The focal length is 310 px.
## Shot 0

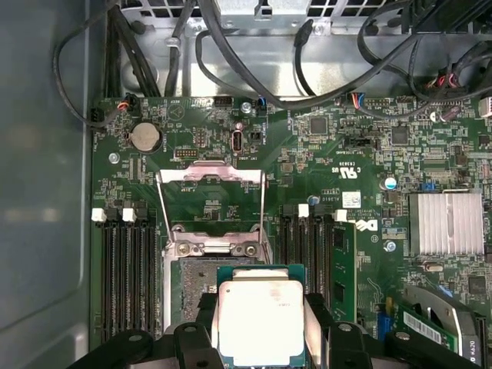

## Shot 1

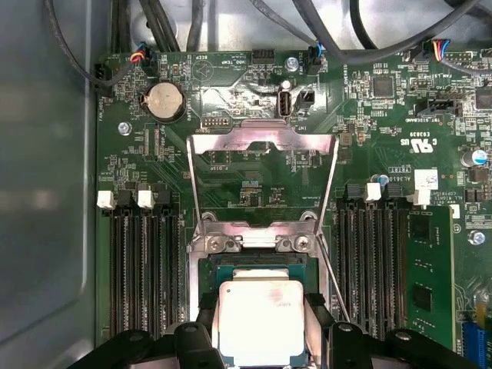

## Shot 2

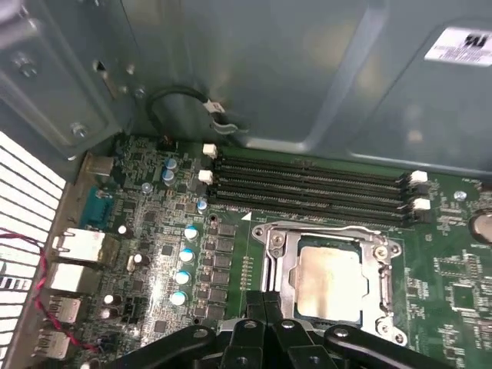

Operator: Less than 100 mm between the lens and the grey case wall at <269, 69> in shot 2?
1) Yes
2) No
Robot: 2)
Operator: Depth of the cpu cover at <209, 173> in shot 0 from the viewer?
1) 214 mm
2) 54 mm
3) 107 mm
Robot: 1)
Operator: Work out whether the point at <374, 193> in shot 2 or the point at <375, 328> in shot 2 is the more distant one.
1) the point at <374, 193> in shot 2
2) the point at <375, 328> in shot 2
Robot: 1)
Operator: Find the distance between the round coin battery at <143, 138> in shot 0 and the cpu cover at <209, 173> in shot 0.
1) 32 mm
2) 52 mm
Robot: 2)
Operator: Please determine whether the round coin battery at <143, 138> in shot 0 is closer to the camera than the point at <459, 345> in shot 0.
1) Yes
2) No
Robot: 2)
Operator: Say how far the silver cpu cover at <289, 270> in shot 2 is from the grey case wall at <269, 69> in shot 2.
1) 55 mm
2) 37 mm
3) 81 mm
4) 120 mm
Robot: 4)
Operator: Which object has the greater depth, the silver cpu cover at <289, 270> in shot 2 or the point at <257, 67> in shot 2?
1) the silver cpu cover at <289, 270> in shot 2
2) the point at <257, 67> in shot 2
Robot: 1)
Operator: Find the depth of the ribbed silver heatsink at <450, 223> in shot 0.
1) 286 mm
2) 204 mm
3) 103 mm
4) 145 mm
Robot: 2)
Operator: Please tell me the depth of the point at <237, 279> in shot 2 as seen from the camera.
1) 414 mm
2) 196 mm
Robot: 2)
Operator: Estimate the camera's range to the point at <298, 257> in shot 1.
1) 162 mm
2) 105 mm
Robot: 1)
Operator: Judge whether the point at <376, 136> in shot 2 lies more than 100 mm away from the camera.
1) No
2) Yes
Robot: 2)
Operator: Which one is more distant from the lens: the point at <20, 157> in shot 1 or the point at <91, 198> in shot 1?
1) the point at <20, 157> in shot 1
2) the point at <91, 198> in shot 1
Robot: 2)
